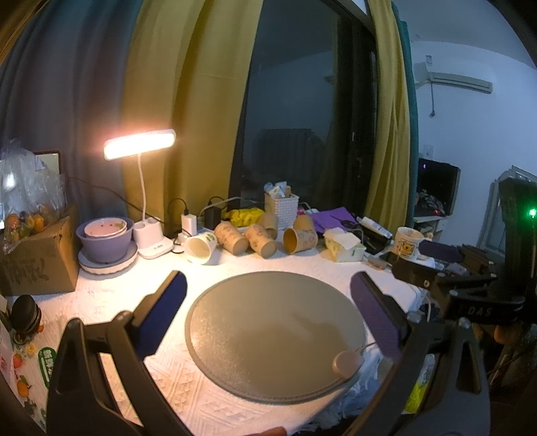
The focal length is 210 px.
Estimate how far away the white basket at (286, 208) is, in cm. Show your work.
Actual span ≈ 11.3 cm
Edges: (265, 211), (297, 211)
Apparent span = 297 − 265 = 32 px
Distance from the camera = focal length × actual span / apparent span = 210 × 11.3 / 32 = 74.2 cm
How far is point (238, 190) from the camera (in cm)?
73.7
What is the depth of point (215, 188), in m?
0.640
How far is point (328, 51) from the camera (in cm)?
97.5
